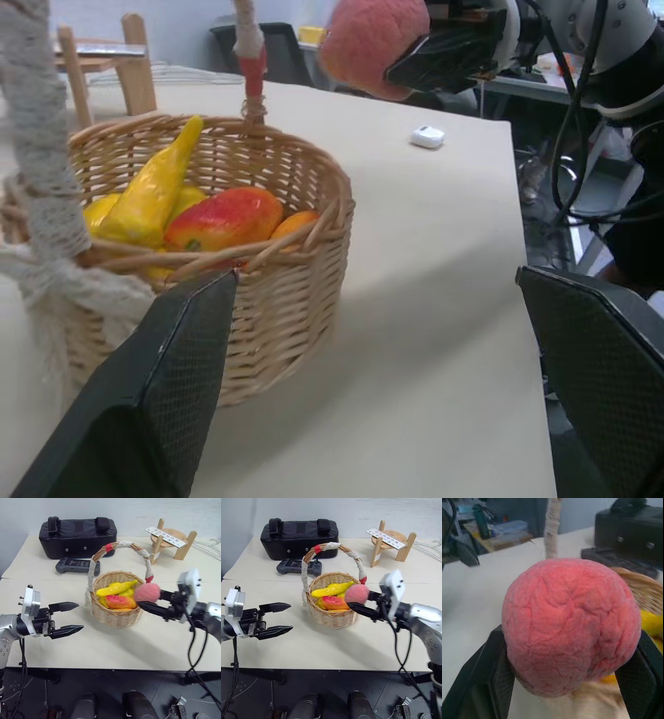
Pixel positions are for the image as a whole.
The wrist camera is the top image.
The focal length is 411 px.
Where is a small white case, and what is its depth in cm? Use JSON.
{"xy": [426, 136], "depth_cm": 63.8}
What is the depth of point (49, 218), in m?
0.138
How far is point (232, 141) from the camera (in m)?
0.315
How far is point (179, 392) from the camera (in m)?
0.066
